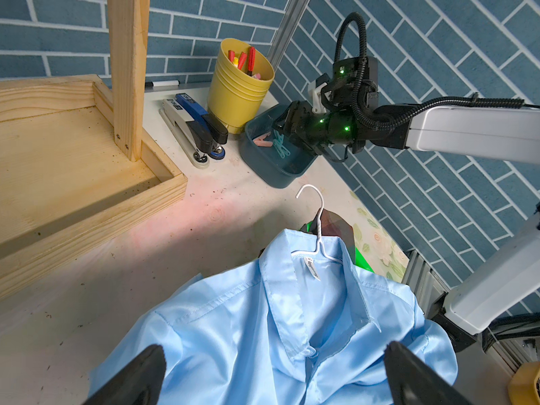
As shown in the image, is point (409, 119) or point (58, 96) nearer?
point (409, 119)

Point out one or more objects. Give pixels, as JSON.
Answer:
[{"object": "white hanger", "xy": [318, 224]}]

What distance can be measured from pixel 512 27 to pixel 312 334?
0.65m

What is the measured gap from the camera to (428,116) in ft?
1.04

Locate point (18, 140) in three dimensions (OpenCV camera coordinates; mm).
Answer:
(-357, -83, 334)

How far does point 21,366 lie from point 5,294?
73mm

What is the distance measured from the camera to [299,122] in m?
0.46

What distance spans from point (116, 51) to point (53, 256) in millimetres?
235

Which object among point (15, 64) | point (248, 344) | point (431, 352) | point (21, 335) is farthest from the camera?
point (15, 64)

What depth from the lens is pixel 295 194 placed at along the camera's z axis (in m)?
0.57

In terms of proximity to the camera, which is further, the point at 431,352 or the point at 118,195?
the point at 118,195

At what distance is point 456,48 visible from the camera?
50.6cm

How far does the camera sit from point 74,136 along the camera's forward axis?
37.7 centimetres

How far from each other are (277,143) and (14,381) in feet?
1.89

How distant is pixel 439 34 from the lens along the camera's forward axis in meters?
0.52

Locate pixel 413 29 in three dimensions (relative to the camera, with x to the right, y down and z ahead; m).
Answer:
(0.330, -0.370, 0.542)

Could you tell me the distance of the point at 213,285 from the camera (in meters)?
0.23

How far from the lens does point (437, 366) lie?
276mm
